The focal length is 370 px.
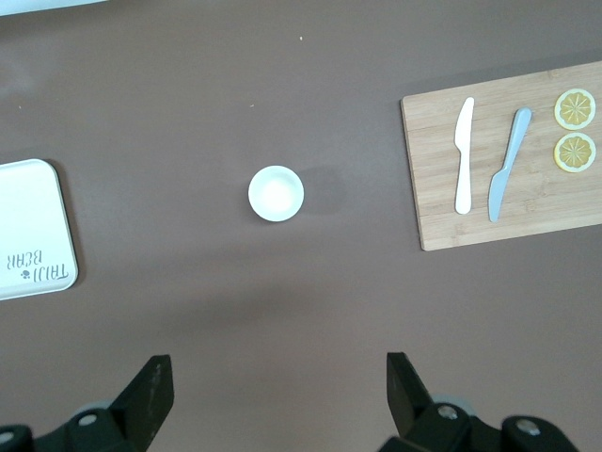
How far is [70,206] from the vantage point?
60.0 centimetres

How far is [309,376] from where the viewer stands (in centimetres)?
60.3

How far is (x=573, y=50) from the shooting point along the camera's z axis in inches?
21.13

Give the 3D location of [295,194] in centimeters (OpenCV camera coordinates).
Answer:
(-1.1, -4.7, 52.5)

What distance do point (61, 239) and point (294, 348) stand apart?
42.9cm

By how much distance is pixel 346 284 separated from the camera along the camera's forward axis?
587 mm

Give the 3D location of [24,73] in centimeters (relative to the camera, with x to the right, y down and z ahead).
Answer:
(-45.1, -24.9, 58.5)

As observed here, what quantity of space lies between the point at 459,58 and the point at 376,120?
15.3cm

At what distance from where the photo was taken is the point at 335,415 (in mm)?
607

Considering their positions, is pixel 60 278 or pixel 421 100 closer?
pixel 421 100

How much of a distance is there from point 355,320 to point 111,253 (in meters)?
0.418

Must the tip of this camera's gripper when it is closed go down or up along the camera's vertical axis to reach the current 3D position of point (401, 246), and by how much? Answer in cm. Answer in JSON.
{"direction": "up", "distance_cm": 3.0}

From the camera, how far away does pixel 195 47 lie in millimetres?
567

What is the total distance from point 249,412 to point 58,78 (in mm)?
634

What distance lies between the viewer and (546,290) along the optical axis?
0.570 m

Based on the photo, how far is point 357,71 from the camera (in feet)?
1.827

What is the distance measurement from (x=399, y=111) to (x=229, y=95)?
0.265m

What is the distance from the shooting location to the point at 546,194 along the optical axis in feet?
1.791

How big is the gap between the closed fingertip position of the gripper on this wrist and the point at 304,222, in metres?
0.425

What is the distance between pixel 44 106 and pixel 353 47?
1.658ft

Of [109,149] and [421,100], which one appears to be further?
[109,149]

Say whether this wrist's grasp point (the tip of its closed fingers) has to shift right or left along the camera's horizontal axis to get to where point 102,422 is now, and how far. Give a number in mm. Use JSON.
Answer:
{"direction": "left", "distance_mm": 46}

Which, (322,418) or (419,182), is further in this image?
(322,418)

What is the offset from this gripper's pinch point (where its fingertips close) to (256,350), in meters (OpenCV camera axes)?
(-0.067, 0.145, 0.441)

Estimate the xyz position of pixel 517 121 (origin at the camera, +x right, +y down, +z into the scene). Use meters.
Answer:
(0.317, -0.156, 0.533)
